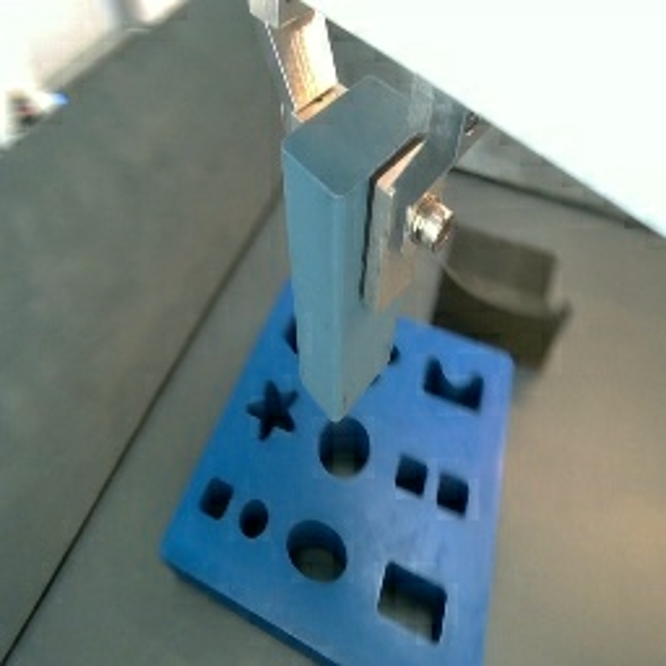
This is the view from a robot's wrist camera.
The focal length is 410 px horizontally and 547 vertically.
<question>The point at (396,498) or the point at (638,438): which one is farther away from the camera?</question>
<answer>the point at (638,438)</answer>
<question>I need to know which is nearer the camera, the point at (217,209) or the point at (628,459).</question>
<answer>the point at (628,459)</answer>
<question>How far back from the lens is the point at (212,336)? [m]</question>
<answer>around 0.458m</answer>
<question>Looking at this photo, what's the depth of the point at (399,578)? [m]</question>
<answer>around 0.302m</answer>
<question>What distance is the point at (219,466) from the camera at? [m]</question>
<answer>around 0.328m</answer>
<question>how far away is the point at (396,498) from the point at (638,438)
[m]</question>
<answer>around 0.253m</answer>
